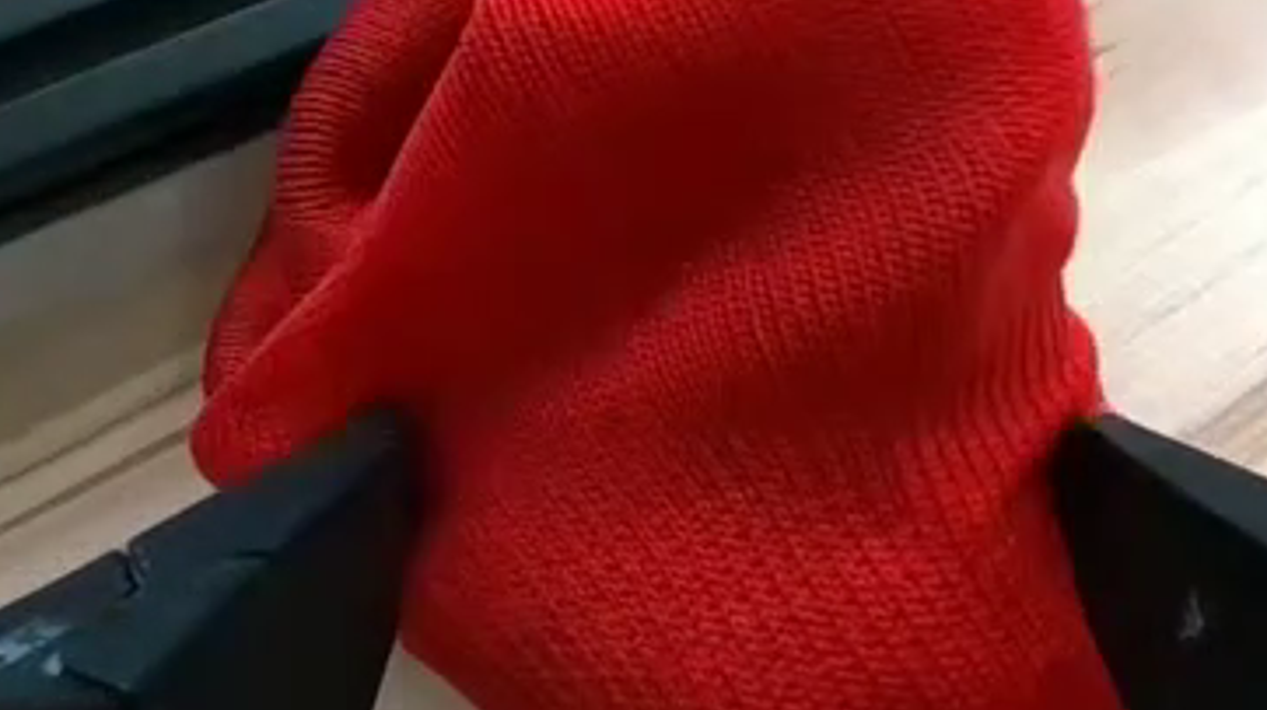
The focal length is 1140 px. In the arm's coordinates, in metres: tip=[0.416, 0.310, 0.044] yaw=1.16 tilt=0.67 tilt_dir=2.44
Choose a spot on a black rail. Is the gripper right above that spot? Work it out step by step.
Black rail: pixel (33, 85)
Spot straight below the gripper: (738, 482)
Offset right in the picture ≈ -0.070 m
Offset up in the picture ≈ 0.038 m
Picture right, in the arm's axes = (cos(yaw), sin(yaw)) = (cos(1.16), sin(1.16)) = (0.399, 0.917)
Picture up, in the arm's axes = (-sin(yaw), cos(yaw)) = (-0.917, 0.399)
Move = offset right · picture right + offset up · picture up = -0.070 · (0.399, 0.917) + 0.038 · (-0.917, 0.399) = (-0.063, -0.049) m
Target = tip + move = (0.416, 0.310) + (-0.063, -0.049) = (0.353, 0.261) m
Length of the move = √((-0.063)² + (-0.049)²) = 0.080 m
Lined up (within 0.02 m)? 0.080 ≥ 0.02, so no
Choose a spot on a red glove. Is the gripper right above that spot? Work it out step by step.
Red glove: pixel (715, 313)
Spot straight below the gripper: (738, 482)
Offset right in the picture ≈ -0.008 m
Offset up in the picture ≈ 0.012 m
Picture right, in the arm's axes = (cos(yaw), sin(yaw)) = (cos(1.16), sin(1.16)) = (0.399, 0.917)
Picture up, in the arm's axes = (-sin(yaw), cos(yaw)) = (-0.917, 0.399)
Move = offset right · picture right + offset up · picture up = -0.008 · (0.399, 0.917) + 0.012 · (-0.917, 0.399) = (-0.014, -0.003) m
Target = tip + move = (0.416, 0.310) + (-0.014, -0.003) = (0.402, 0.307) m
Length of the move = √((-0.014)² + (-0.003)²) = 0.014 m
Lined up (within 0.02 m)? 0.014 < 0.02, so yes
